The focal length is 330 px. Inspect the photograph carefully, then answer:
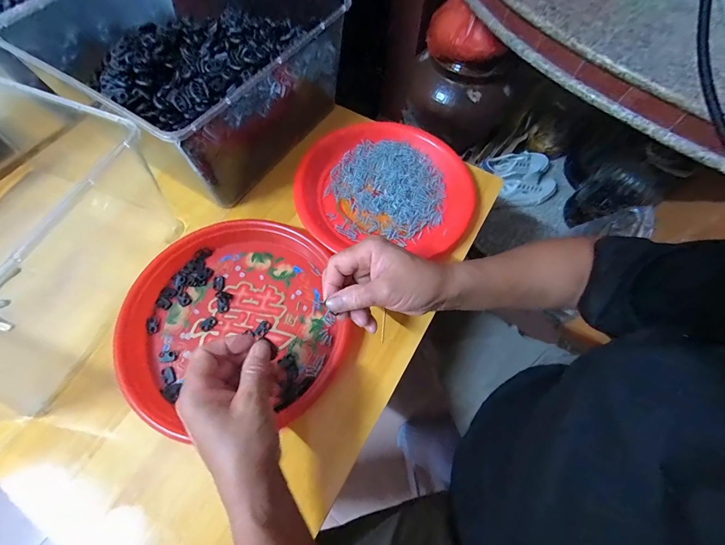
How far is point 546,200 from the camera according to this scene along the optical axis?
0.964 metres

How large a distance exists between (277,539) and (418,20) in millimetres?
1095

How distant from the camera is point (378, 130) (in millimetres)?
491

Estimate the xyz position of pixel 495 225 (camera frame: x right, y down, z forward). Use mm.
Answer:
(407, -144, 1010)

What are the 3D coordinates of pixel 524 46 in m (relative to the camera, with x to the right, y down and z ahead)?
(0.266, -0.371, 0.541)

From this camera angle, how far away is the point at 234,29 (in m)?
0.433

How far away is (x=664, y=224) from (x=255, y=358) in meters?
0.936

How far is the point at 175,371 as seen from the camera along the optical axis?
0.344m

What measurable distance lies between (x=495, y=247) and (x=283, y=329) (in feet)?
2.812

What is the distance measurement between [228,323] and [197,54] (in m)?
0.346

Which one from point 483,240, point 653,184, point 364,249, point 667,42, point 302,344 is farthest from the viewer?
point 483,240

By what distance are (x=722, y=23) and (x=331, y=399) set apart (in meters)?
0.783

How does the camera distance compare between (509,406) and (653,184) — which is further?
(653,184)

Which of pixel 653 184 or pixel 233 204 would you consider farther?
pixel 653 184

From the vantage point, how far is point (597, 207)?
85.3 cm

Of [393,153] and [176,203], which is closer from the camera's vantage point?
[176,203]

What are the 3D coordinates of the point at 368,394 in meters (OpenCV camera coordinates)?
(0.007, 0.130, 0.353)

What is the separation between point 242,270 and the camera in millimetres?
397

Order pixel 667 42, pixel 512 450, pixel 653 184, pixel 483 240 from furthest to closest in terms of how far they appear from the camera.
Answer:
pixel 483 240 → pixel 653 184 → pixel 667 42 → pixel 512 450

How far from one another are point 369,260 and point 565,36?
1.572ft

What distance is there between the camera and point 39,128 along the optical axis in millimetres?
452

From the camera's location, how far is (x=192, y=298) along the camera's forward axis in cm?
37.9

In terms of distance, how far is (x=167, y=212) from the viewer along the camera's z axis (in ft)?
1.414
